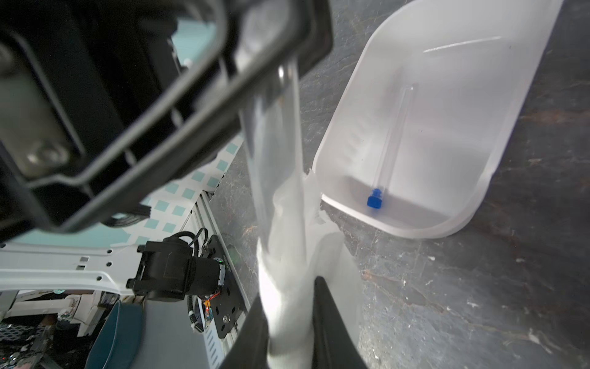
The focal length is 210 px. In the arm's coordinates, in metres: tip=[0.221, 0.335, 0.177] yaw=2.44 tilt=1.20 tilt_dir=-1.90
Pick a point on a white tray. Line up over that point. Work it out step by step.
White tray: at (415, 234)
Spot straight below the gripper: (409, 313)
Error right in the image ≈ 0.038 m
Error up in the image ≈ 0.045 m
Image right, in the arm's axes = (cos(yaw), sin(yaw)) = (cos(2.44), sin(2.44)) = (-0.764, 0.645)
Image up, in the arm's axes = (-sin(yaw), cos(yaw)) = (-0.645, -0.764)
Move = error right × image right + error up × image up = 0.038 × (-0.764, 0.645) + 0.045 × (-0.645, -0.764) = (-0.058, -0.010) m
New position = tip + move = (0.221, 0.335) + (-0.058, -0.010) = (0.163, 0.325) m
Length of the move = √((-0.058)² + (-0.010)²) = 0.059 m
Lined up already (within 0.02 m)? 0.059 ≥ 0.02, so no
